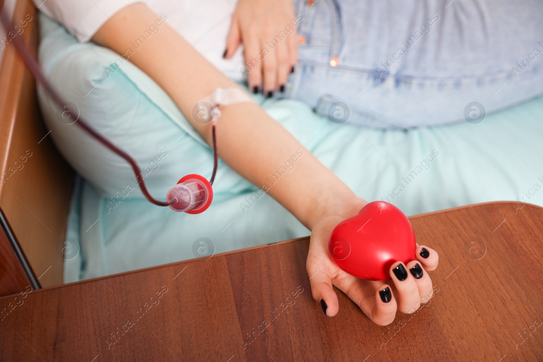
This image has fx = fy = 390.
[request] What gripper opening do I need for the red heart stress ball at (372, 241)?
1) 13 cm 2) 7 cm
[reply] 2
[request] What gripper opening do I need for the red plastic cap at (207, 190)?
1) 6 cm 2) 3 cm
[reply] 2
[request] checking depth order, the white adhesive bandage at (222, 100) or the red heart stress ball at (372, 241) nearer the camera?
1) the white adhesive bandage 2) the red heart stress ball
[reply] 2
